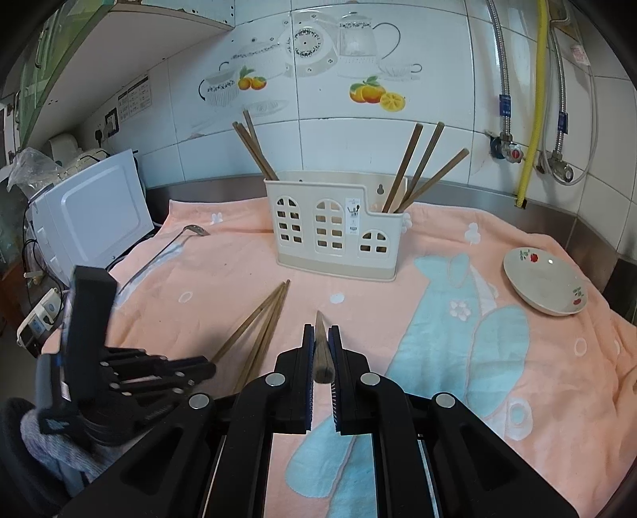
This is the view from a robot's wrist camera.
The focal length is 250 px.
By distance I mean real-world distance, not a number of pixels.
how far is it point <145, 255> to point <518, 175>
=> 78.4 centimeters
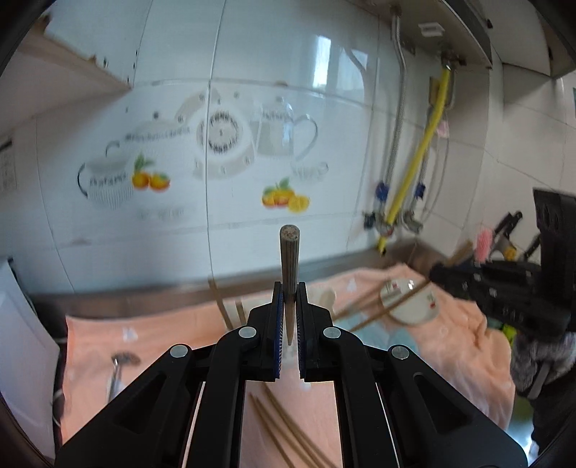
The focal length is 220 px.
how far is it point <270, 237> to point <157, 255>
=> 22.2 centimeters
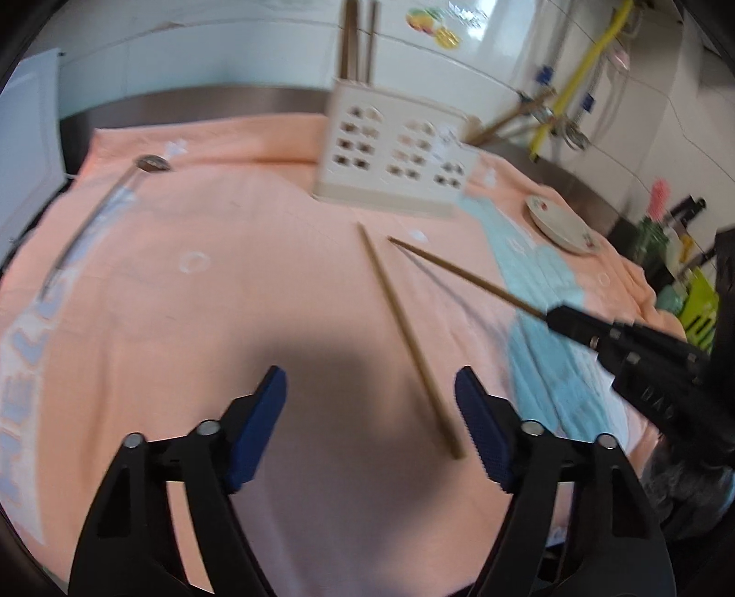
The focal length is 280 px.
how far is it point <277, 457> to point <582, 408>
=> 26.1 centimeters
